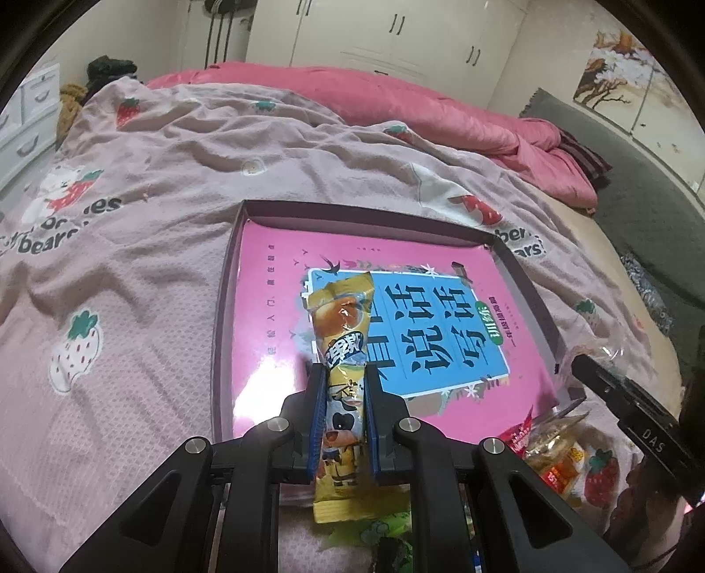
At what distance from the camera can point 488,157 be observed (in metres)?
0.73

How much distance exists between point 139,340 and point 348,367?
15.3 cm

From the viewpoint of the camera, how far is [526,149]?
0.77m

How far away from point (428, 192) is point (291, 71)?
535 millimetres

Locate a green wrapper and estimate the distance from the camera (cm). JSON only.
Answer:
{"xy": [388, 529], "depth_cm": 11.0}

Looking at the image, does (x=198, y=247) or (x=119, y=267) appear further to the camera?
(x=198, y=247)

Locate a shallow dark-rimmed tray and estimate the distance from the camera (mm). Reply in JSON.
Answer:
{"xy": [222, 334], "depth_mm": 149}

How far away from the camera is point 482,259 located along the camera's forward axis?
300mm

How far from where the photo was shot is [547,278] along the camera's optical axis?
305 mm

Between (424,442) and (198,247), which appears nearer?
(424,442)

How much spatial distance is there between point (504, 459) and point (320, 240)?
8.96 inches

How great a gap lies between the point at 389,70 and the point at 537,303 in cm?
259.5

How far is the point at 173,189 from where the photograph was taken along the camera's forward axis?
23.3 centimetres

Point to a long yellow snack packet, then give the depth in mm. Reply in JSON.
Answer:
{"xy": [341, 347], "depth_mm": 111}

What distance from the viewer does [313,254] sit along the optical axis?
23.6 cm

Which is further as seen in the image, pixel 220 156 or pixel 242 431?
pixel 220 156

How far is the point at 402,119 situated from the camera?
0.54 metres

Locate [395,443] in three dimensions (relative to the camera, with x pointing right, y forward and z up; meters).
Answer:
(0.015, 0.073, -0.042)

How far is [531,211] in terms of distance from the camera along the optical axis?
1.467 feet

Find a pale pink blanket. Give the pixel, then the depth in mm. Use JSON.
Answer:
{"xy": [146, 229], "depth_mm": 189}

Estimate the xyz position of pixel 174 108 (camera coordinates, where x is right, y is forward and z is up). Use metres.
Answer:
(-0.297, 0.307, 0.334)
